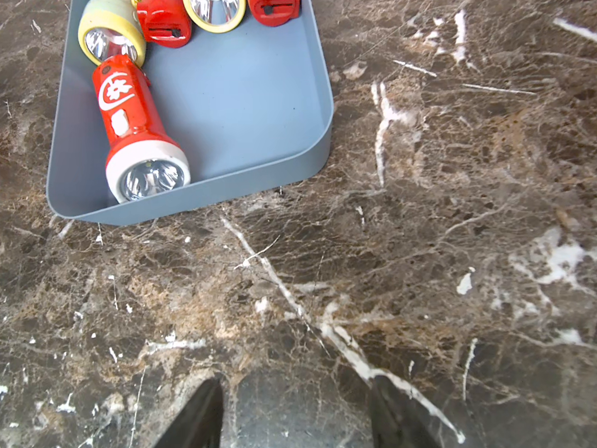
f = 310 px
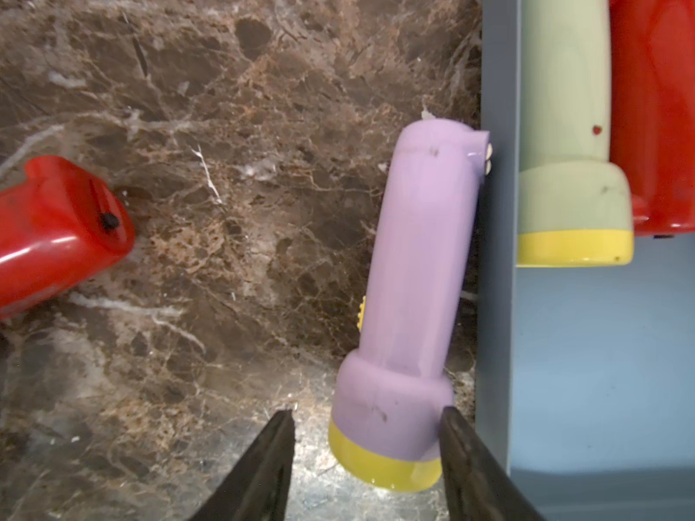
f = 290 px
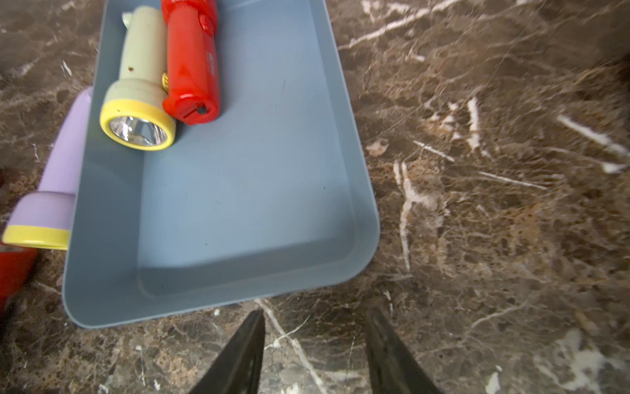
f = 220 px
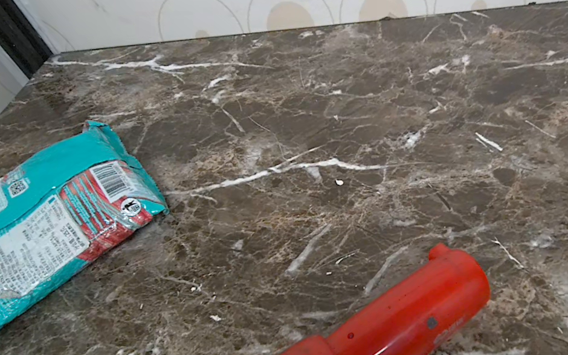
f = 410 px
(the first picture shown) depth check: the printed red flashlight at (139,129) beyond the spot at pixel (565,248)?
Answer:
yes
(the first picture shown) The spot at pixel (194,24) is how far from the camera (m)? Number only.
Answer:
0.257
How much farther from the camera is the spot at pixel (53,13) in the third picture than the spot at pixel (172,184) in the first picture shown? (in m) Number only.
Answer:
0.076
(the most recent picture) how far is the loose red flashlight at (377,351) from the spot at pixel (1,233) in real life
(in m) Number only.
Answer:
0.272
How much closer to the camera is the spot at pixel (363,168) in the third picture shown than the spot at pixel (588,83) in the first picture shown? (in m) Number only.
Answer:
0.055
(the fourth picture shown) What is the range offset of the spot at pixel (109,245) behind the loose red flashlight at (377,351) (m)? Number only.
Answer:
0.130
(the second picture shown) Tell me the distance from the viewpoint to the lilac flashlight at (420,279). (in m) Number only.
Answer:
0.102
